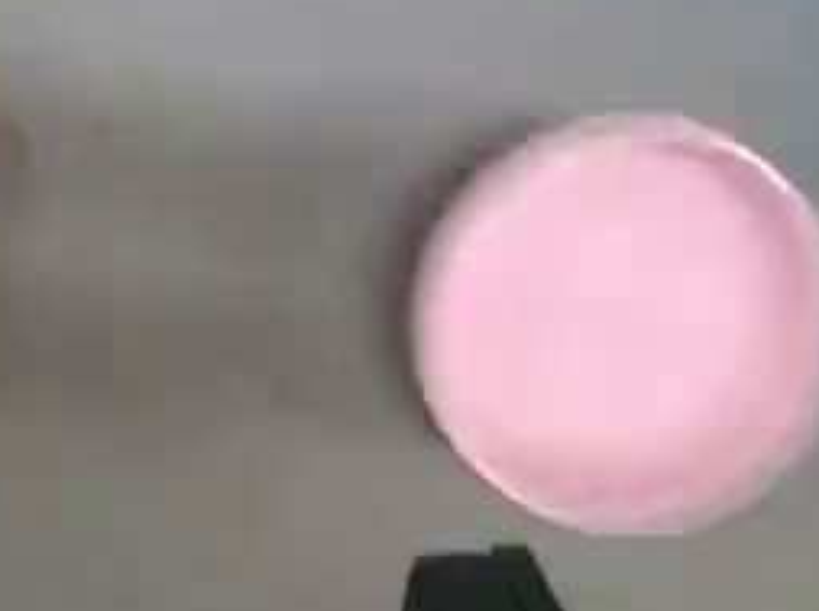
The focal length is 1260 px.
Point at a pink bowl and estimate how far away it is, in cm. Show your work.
Position in the image: (629, 305)
Endpoints: (629, 117), (629, 531)
Span in the image = 531 - 117 = 414 px
Physical span ≈ 13.7 cm
Depth = focal length × physical span / span in the image = 1260 × 13.7 / 414 = 41.7 cm
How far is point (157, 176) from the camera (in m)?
0.440
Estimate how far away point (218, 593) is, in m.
0.471
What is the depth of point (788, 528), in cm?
47.4
